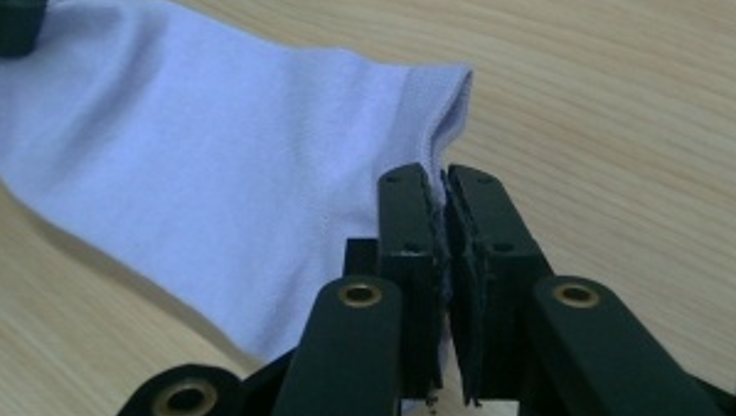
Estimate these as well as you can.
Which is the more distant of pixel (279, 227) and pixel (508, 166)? pixel (508, 166)
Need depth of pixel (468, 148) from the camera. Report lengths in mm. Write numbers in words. one hundred eighty-three millimetres
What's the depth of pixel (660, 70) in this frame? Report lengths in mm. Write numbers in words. one hundred eighty-eight millimetres
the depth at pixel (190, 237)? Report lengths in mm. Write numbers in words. one hundred sixty-seven millimetres
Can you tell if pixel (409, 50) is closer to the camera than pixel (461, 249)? no
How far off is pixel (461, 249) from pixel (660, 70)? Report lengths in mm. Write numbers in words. one hundred forty-nine millimetres
